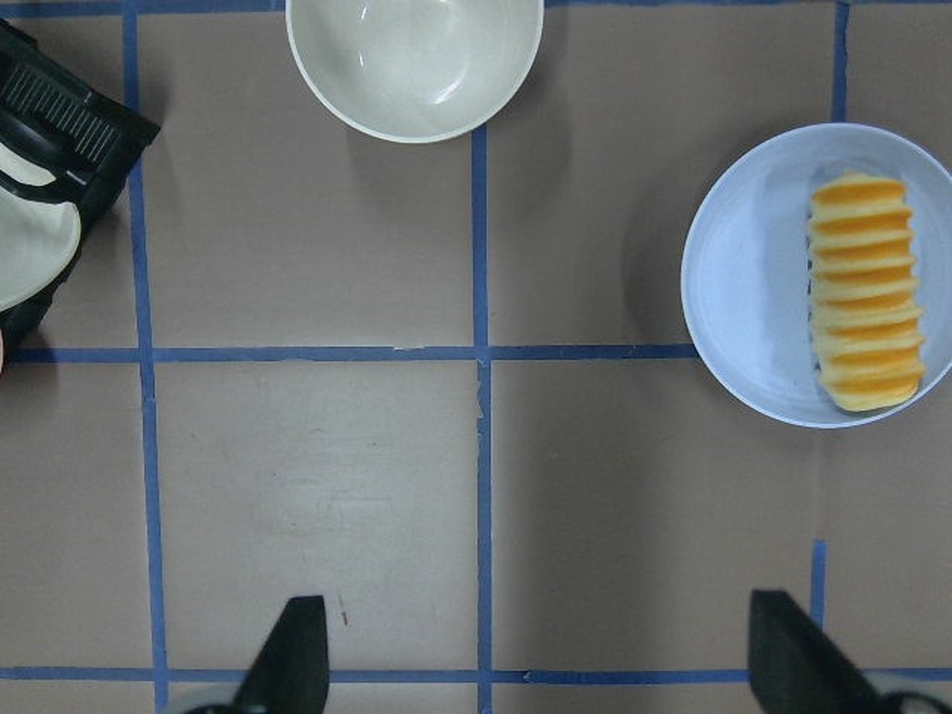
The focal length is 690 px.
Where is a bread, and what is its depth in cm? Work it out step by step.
Position in the image: (864, 311)
Edge pixels: (854, 172), (874, 408)
Apparent size = √((874 - 854)² + (408 - 172)²) = 237 px
Real size ≈ 15.1 cm
Distance = focal length × real size / apparent size = 690 × 15.1 / 237 = 44.0 cm
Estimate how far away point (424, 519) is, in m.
0.496
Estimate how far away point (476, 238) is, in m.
0.477
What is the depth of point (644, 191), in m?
0.472
